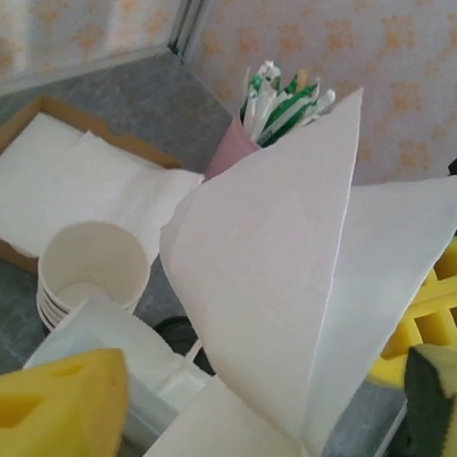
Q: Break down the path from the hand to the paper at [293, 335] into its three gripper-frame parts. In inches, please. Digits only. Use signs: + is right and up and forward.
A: [0.2, 0.4, 0.0]
